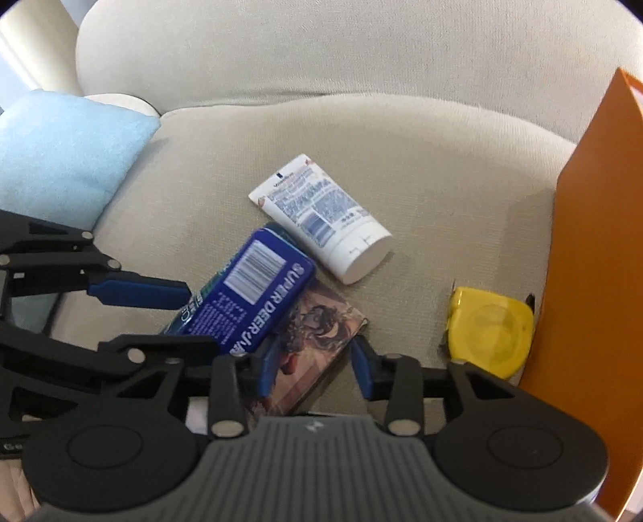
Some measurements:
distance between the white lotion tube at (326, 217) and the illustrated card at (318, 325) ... 2.7 inches
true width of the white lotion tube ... 1.7 inches
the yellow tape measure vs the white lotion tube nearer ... the yellow tape measure
